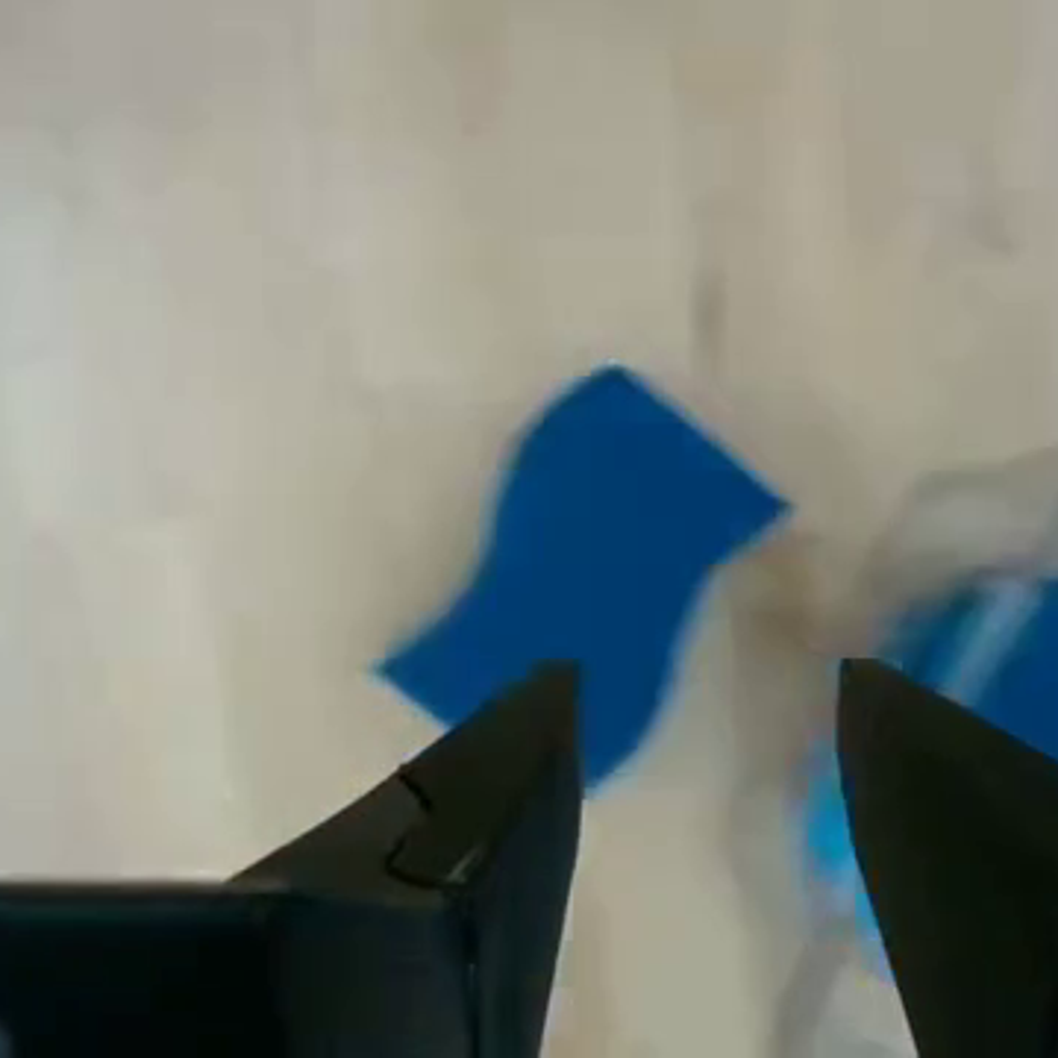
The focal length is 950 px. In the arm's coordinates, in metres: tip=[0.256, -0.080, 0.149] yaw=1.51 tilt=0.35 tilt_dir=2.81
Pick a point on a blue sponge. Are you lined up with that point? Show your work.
Blue sponge: pixel (630, 509)
Where the gripper would land: (614, 603)
Gap right in the picture: about 0.004 m
Gap up in the picture: about 0.025 m
Picture right, in the arm's axes = (cos(yaw), sin(yaw)) = (cos(1.51), sin(1.51)) = (0.061, 0.998)
Picture up, in the arm's axes = (-sin(yaw), cos(yaw)) = (-0.998, 0.061)
Move = gap right * picture right + gap up * picture up = 0.004 * (0.061, 0.998) + 0.025 * (-0.998, 0.061) = (-0.025, 0.006) m
New position = tip + move = (0.256, -0.080) + (-0.025, 0.006) = (0.231, -0.074) m
Length of the move = sqrt((-0.025)^2 + 0.006^2) = 0.026 m
Lined up (within 0.02 m)? 0.026 >= 0.02, so no
